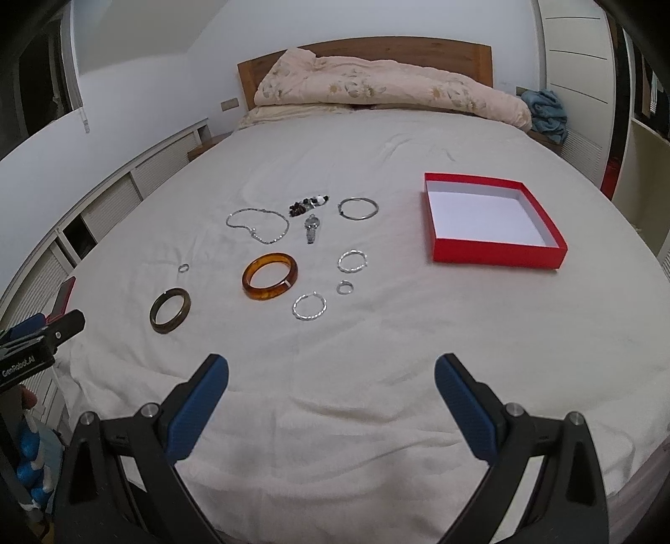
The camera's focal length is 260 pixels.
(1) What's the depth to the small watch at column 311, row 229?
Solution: 39.9 centimeters.
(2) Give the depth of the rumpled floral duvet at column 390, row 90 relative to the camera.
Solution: 106.0 centimeters.
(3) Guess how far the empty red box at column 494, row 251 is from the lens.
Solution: 27.4 centimeters.
